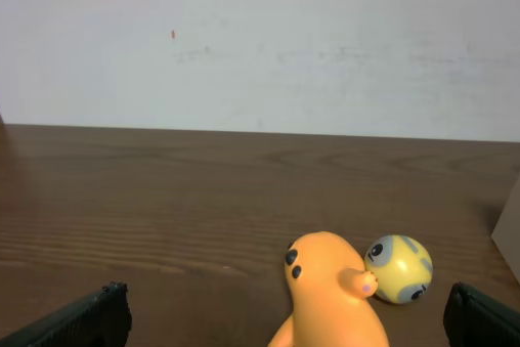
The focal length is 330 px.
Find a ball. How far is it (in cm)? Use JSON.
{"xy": [399, 268], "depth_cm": 26.9}
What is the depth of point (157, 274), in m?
0.32
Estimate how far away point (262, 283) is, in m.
0.32
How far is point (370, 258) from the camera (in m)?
0.28
